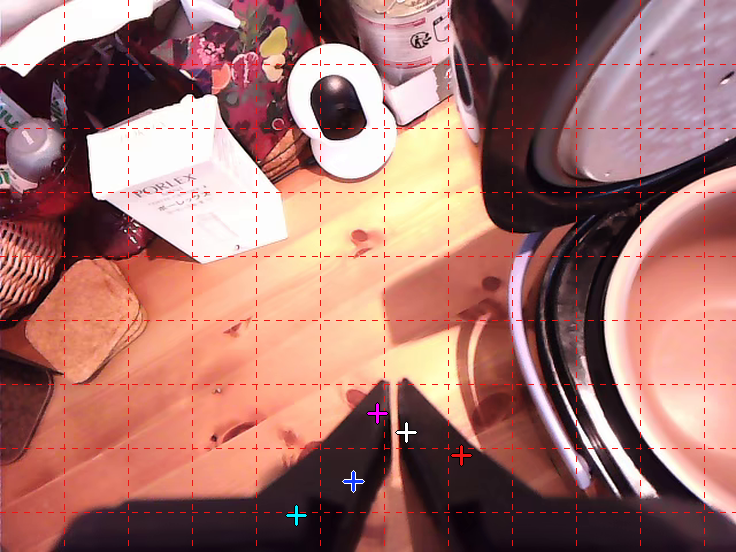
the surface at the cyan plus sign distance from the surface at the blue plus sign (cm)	3
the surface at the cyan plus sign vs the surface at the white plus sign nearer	surface at the cyan plus sign
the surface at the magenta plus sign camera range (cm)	11
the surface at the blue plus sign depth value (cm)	8
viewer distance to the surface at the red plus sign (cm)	9
